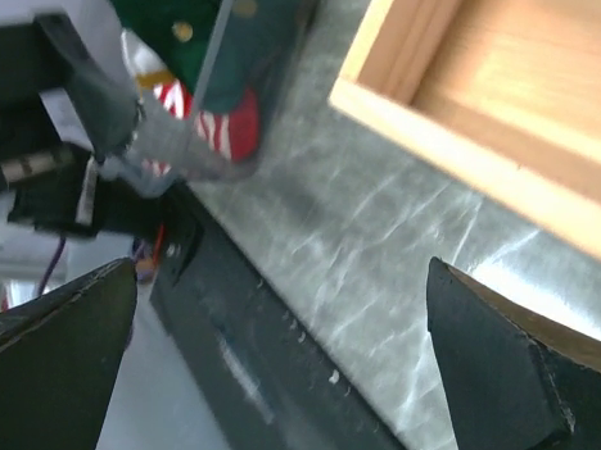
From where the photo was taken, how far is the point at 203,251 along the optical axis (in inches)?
18.36

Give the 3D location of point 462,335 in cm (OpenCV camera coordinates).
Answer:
(3.7, 2.5, 11.7)

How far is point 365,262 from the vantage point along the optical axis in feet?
1.022

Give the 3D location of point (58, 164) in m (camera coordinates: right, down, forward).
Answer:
(-0.156, -0.039, 0.321)

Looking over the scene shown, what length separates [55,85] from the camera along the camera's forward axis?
31.1cm

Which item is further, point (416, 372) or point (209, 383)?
point (209, 383)

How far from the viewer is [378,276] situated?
0.302 m

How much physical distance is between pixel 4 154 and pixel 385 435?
281mm

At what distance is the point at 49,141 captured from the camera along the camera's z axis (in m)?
0.326

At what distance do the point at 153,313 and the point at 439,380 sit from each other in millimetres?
357

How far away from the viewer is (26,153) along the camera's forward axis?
0.316 m

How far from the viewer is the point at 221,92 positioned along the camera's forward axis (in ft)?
1.242

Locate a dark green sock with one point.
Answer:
(212, 8)

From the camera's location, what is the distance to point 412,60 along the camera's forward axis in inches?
10.82

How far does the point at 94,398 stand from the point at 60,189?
36.4cm

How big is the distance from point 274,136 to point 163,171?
10.3 centimetres

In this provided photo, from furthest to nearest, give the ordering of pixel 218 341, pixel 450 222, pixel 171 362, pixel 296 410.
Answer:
pixel 171 362
pixel 218 341
pixel 296 410
pixel 450 222

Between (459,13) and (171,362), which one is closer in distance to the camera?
(459,13)
